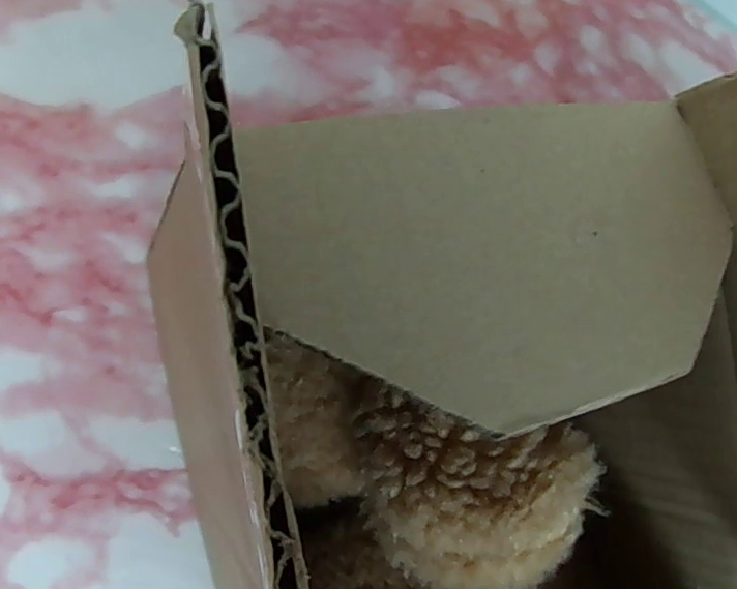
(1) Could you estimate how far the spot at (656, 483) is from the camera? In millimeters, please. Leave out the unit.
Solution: 196
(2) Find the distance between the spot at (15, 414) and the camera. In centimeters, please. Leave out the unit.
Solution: 25.2
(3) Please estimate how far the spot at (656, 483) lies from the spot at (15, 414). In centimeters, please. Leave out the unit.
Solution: 23.8
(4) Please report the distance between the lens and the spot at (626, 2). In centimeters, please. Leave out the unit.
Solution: 39.4
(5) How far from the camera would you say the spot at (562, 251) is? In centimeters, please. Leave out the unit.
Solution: 13.6
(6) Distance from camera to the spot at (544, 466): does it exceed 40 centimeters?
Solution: No
